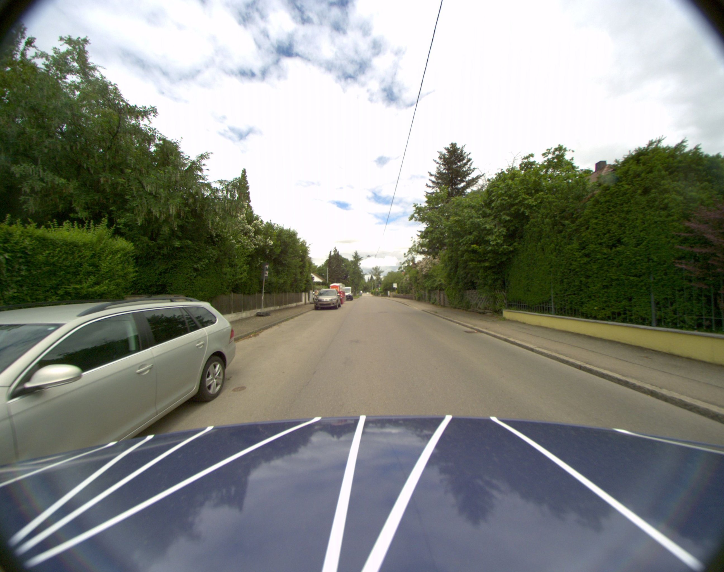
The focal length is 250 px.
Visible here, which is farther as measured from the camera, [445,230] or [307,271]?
[307,271]

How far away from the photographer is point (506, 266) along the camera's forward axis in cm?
1067

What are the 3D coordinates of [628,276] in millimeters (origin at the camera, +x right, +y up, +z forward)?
(5977, 286, 5727)

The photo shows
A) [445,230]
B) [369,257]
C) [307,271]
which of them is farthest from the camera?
[369,257]

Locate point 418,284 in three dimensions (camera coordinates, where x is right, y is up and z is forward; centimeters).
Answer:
(606, 44, 2785)

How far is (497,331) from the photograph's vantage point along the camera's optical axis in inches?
351

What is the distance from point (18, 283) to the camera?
4256 millimetres

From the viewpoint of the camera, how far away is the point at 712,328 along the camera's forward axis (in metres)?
4.53

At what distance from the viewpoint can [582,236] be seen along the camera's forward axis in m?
7.14

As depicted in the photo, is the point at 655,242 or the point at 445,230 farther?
the point at 445,230

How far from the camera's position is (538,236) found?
8.79m

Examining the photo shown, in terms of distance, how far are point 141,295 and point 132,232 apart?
2172 mm

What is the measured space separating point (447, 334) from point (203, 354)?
7.64 meters

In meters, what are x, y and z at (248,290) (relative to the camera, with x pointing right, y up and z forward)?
(-5.76, -0.06, 12.69)

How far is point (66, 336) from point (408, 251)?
43406 millimetres

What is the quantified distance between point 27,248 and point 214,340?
3.83 metres

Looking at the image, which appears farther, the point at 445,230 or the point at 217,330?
the point at 445,230

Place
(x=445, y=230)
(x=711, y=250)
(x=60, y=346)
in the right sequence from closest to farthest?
(x=60, y=346)
(x=711, y=250)
(x=445, y=230)

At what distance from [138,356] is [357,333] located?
7241 mm

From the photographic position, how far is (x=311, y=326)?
37.6ft

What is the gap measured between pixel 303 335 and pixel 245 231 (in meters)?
6.61

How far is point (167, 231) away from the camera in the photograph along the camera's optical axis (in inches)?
292

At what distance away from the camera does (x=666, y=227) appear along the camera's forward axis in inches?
199
